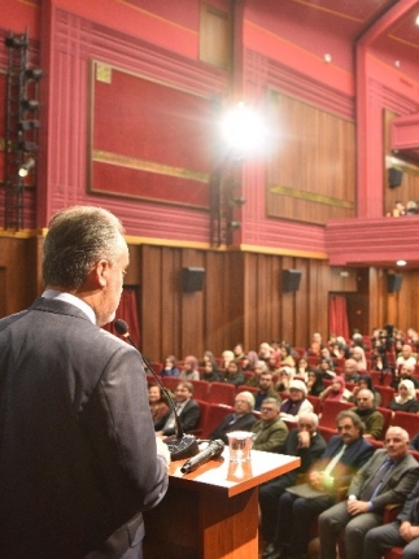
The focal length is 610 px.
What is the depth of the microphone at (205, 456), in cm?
181.4
